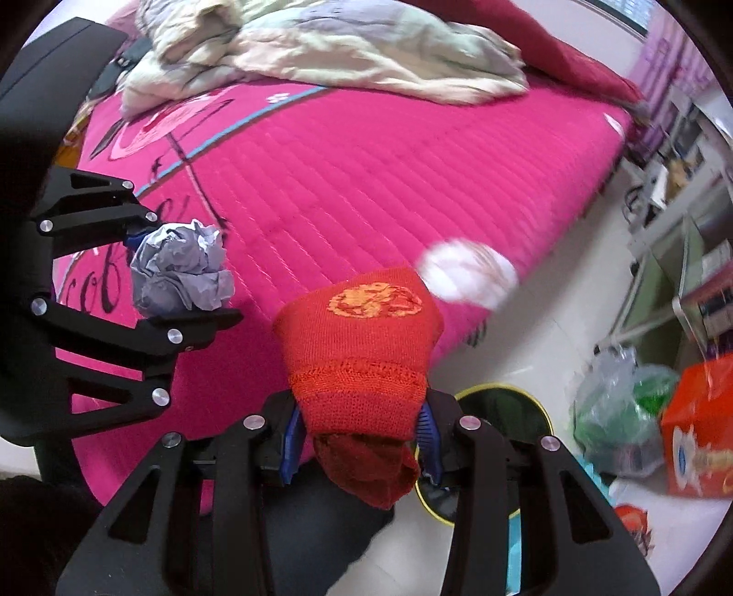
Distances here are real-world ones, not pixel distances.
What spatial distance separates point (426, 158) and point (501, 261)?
11.8 cm

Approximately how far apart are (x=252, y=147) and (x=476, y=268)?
26.2 cm

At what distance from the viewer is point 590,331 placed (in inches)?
25.32

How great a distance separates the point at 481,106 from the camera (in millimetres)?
275

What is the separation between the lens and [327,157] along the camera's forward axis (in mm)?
244

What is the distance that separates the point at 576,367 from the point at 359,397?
0.819 metres

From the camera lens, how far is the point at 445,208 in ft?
0.714

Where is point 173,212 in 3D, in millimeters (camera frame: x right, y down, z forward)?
(-196, -93, 236)

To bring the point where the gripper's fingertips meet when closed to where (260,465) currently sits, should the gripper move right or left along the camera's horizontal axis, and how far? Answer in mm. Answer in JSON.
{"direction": "left", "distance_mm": 28}

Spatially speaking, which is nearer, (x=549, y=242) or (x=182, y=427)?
(x=182, y=427)

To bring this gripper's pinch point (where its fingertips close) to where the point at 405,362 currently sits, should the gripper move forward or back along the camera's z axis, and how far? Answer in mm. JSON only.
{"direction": "back", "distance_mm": 33}

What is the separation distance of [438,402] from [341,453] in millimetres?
39

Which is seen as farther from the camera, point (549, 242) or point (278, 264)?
point (549, 242)

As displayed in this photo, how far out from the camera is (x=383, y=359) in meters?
0.094

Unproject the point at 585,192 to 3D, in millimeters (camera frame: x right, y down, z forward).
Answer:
(297, -145, 266)

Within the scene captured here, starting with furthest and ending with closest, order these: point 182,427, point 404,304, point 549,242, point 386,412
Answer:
point 549,242
point 182,427
point 404,304
point 386,412

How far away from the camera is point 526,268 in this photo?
0.771 ft

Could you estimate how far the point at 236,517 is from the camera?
0.042m

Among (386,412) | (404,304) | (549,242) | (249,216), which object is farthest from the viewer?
(549,242)

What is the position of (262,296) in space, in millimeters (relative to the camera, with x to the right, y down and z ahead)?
(-72, -4, 197)

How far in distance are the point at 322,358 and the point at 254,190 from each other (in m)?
0.202

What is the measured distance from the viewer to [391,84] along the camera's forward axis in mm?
279

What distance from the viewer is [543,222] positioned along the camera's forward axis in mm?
232

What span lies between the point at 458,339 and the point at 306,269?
13.3cm

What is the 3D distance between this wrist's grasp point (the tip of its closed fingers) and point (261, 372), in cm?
8.8

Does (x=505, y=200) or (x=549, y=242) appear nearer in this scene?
(x=505, y=200)

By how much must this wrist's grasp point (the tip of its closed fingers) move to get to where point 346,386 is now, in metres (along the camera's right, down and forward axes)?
(-0.006, -0.009, -0.041)
